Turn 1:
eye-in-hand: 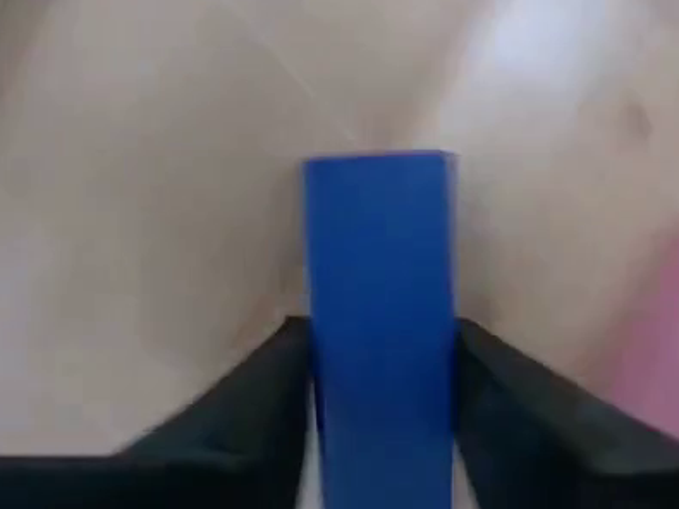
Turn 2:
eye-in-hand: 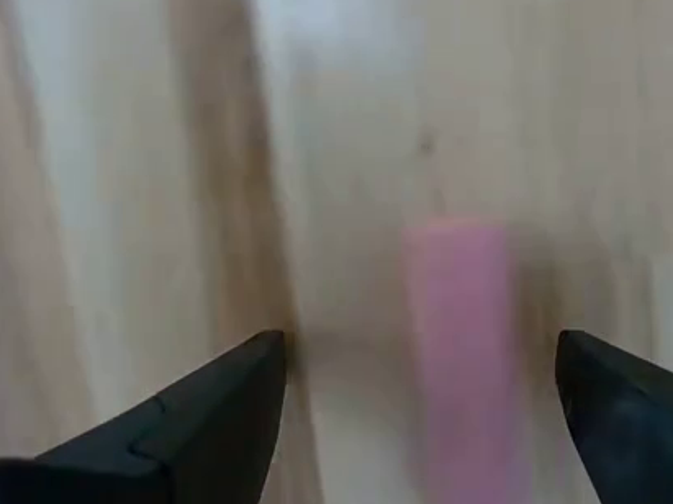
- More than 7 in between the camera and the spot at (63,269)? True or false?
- False.
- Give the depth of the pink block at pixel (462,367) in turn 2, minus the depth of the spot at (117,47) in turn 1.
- 1.0 in.
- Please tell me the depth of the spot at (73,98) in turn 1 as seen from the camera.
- 3.4 in.
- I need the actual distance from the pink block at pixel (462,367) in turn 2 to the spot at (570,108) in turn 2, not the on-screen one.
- 2.3 in.
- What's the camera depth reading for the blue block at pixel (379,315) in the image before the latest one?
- 3.5 in.
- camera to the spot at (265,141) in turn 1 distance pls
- 3.6 in.
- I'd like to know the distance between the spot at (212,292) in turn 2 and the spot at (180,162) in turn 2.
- 1.0 in.
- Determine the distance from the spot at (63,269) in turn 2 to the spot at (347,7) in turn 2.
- 3.0 in.
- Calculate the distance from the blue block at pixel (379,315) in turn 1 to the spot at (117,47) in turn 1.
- 2.3 in.
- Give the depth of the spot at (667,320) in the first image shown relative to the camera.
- 4.2 in.
